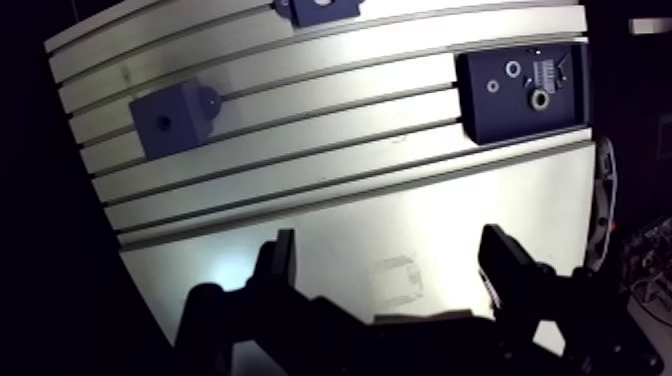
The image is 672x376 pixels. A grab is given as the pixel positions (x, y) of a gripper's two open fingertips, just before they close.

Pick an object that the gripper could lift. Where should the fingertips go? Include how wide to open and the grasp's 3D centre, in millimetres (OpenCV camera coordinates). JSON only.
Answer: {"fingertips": [[168, 82], [206, 142]], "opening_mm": 90, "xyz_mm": [-164, -97, 443]}

